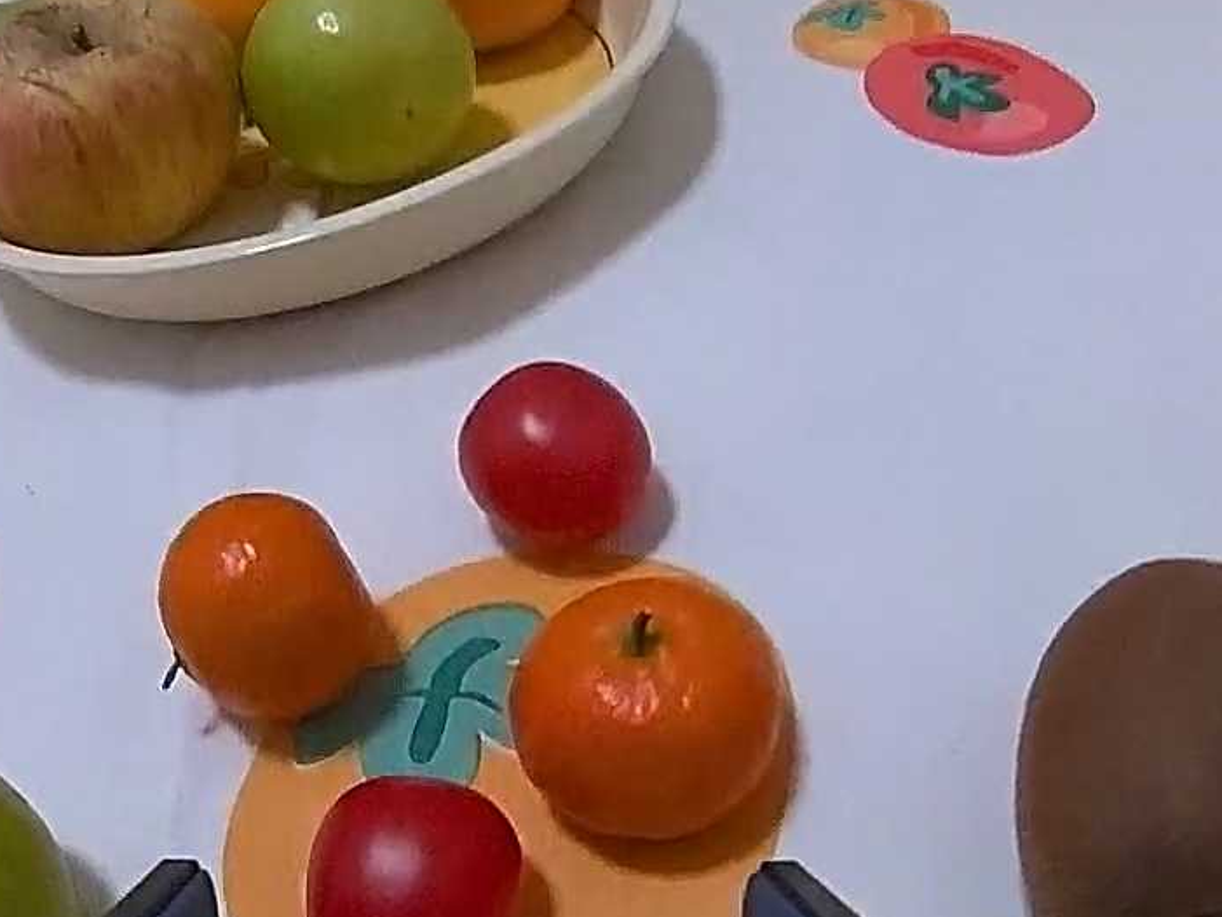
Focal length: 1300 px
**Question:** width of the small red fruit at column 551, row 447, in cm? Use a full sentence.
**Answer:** The width of the small red fruit at column 551, row 447 is 3.2 centimetres.

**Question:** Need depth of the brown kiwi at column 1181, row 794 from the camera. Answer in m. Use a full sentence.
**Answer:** The camera is separated from the brown kiwi at column 1181, row 794 by 0.140 metres.

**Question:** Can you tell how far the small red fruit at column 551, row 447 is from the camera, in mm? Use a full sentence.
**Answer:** In this image, the depth of the small red fruit at column 551, row 447 is roughly 215 millimetres.

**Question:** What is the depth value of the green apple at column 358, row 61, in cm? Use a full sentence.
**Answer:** Relative to the camera, the green apple at column 358, row 61 sits at a depth of 27.3 centimetres.

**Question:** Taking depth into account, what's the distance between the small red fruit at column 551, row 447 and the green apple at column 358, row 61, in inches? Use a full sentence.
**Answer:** distance from the small red fruit at column 551, row 447 to the green apple at column 358, row 61 is roughly 4.6 inches

